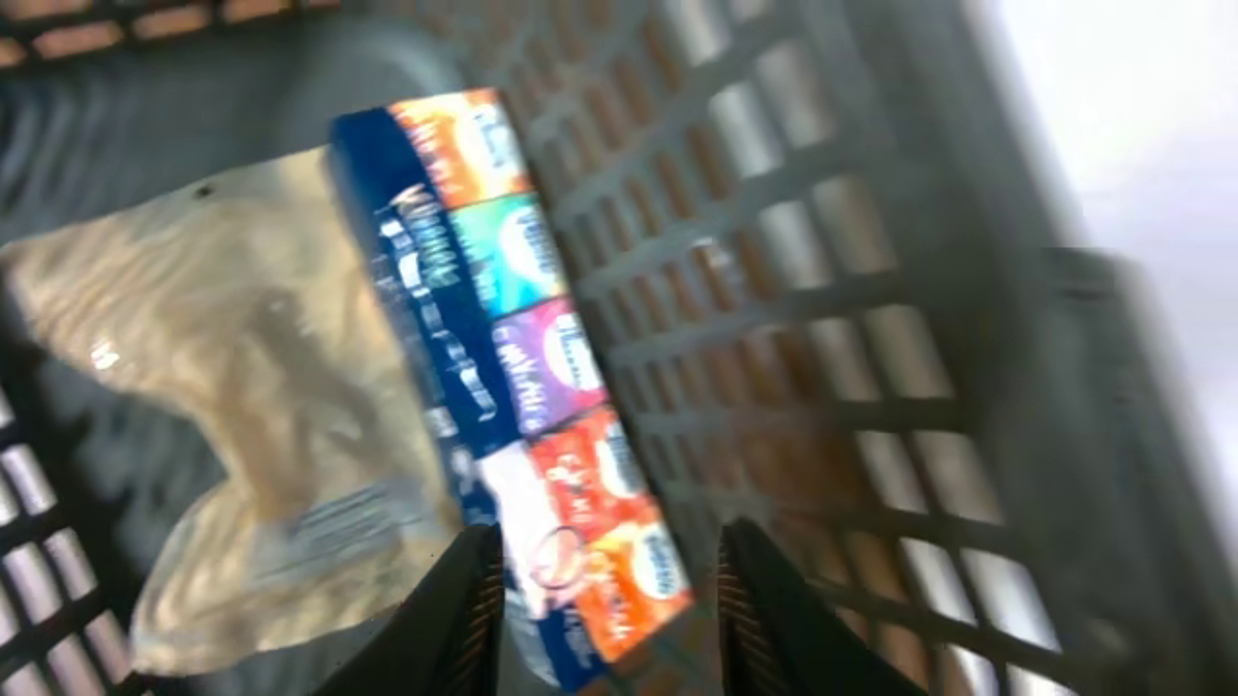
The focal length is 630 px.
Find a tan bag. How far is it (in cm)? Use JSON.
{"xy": [200, 298], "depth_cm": 26.5}
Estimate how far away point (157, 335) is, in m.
0.26
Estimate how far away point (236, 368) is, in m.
0.26
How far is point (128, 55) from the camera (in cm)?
27.4
